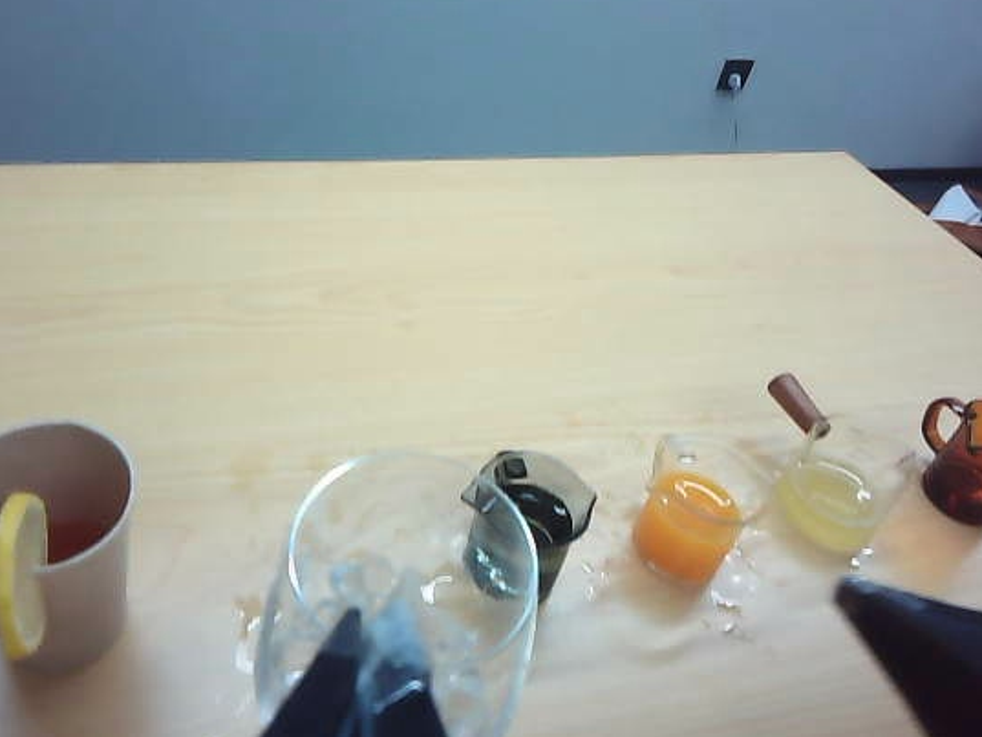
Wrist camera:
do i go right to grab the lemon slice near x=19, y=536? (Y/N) N.
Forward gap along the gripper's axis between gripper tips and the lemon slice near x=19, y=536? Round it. Around 6 in forward.
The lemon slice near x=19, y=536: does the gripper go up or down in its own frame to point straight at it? It's down in the gripper's frame.
